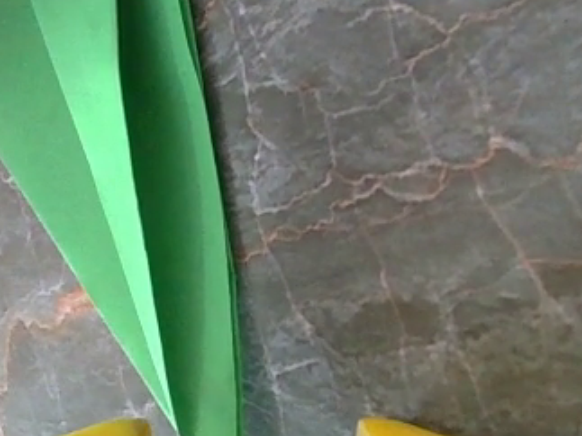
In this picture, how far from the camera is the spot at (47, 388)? 154 millimetres
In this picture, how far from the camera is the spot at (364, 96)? 88 millimetres
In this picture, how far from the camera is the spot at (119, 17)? 113 millimetres
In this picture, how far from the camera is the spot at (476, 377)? 84 millimetres
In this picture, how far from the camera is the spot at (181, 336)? 114 millimetres
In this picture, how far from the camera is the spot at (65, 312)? 143 millimetres
